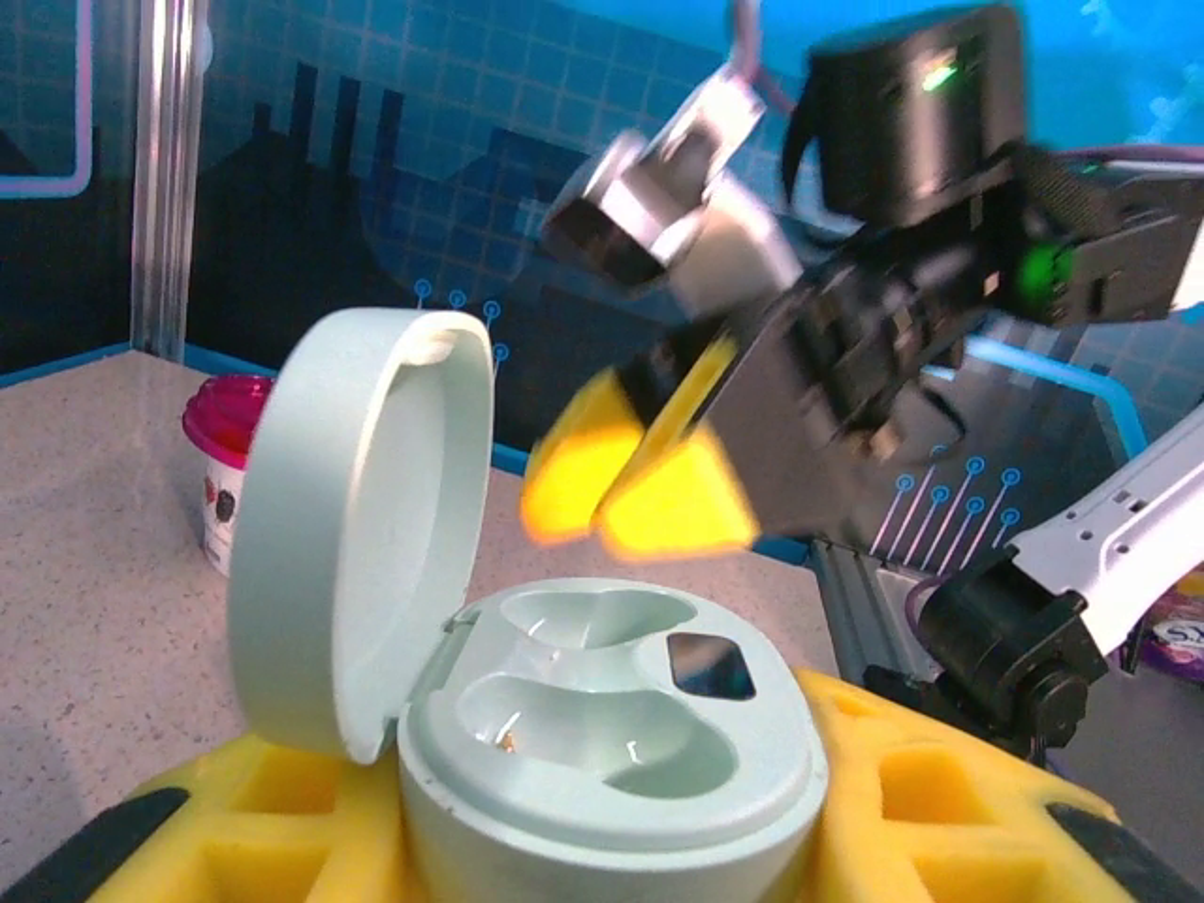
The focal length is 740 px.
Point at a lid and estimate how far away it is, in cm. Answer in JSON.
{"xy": [341, 685], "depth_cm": 5.1}
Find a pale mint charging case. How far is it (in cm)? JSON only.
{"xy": [567, 776], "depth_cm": 5.6}
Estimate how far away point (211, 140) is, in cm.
71.2
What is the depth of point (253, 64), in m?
0.683
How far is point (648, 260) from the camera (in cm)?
23.5
